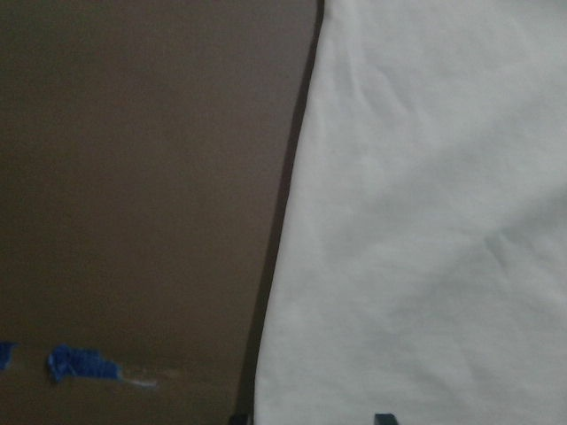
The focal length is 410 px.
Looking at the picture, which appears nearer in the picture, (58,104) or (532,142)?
(58,104)

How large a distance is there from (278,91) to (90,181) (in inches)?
3.30

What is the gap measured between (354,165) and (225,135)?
2.25 inches

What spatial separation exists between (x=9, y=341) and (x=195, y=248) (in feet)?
0.238

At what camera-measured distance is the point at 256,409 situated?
16.2cm

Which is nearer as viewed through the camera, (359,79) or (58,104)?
(58,104)

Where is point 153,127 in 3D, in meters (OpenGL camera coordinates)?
(-0.052, 0.035, -0.163)

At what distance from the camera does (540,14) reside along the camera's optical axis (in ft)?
0.683

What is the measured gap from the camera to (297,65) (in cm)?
17.8

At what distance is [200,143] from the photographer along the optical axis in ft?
0.547

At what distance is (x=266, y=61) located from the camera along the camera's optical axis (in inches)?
6.91

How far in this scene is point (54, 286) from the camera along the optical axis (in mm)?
151

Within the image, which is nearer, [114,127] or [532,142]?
[114,127]

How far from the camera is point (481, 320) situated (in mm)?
187

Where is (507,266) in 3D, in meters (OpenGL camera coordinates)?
(0.104, -0.024, -0.192)

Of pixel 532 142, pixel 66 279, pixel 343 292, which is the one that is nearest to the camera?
pixel 66 279

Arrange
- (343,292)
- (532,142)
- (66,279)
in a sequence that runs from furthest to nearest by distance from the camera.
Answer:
(532,142), (343,292), (66,279)

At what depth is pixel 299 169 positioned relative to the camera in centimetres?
17.5

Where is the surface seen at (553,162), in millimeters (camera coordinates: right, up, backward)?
(133, 26, -203)

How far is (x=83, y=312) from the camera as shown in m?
0.152

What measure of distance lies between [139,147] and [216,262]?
5.4 cm

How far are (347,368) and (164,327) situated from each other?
3.01 inches

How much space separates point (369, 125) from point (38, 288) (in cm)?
14.8
